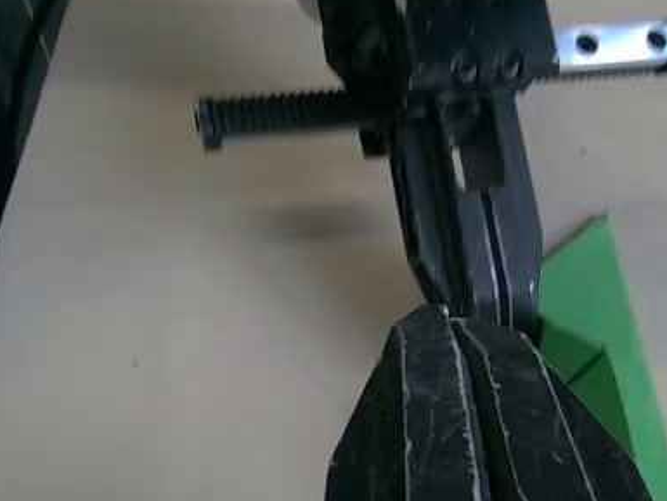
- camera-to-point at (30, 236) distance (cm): 18
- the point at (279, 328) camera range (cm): 16
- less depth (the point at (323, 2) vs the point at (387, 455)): point at (387, 455)
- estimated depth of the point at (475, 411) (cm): 7
